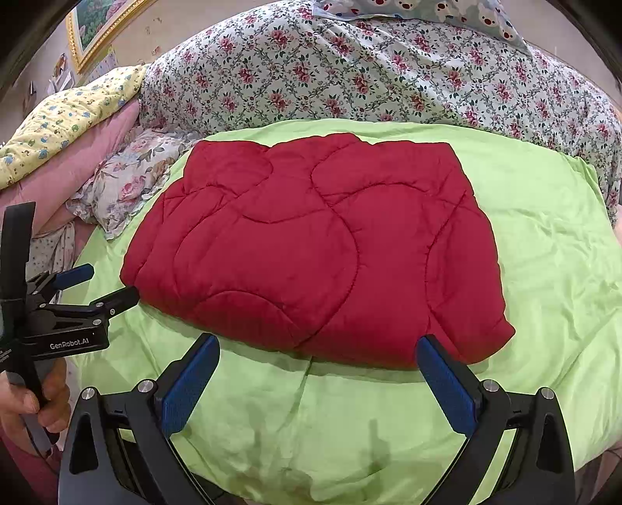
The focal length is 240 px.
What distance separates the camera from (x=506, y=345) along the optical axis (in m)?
0.184

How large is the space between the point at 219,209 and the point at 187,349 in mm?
187

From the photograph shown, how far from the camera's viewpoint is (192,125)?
59.9 centimetres

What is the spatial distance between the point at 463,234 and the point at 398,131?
40.6 cm

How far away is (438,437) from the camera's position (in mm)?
156

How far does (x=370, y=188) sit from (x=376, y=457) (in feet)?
0.886

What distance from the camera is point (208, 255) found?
235mm

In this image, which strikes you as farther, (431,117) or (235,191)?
(431,117)

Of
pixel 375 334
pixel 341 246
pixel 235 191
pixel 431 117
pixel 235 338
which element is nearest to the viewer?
pixel 375 334

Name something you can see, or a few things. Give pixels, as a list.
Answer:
- bear-print cloth [435, 12]

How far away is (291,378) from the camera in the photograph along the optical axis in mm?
242

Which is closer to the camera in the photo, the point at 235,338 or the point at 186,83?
the point at 235,338

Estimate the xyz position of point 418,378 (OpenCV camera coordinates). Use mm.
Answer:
(99, 108, 199)

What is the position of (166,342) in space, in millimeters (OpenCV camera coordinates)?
(-210, 108, 279)

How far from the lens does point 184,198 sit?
0.307 metres

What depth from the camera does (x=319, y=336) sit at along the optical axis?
0.203 meters

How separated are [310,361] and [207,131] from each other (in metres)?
0.720

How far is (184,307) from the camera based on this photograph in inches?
9.62
